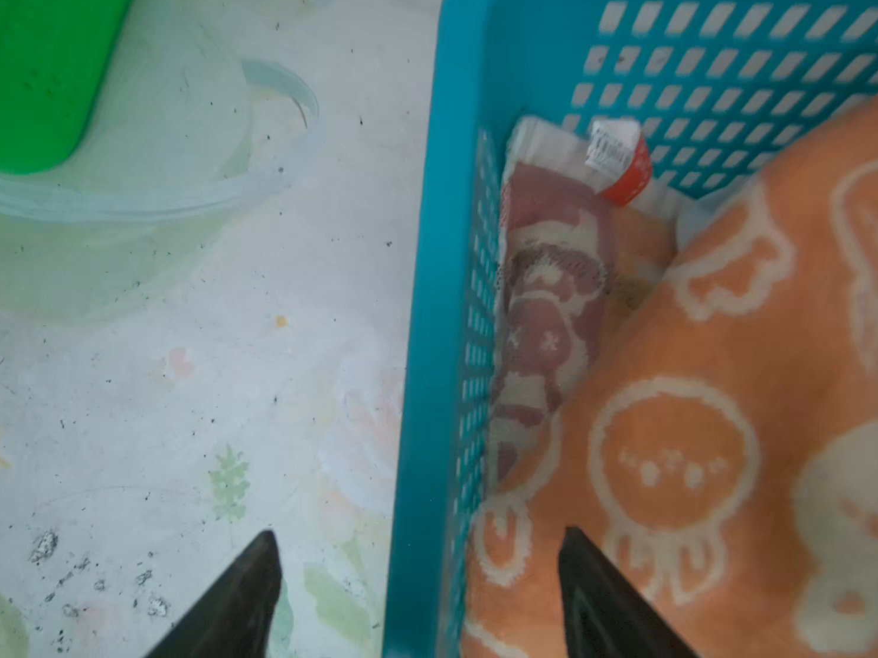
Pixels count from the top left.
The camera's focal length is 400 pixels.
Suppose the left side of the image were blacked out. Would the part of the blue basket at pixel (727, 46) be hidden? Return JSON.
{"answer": "no"}
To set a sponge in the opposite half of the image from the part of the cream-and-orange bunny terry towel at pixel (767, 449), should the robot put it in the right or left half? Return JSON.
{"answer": "left"}
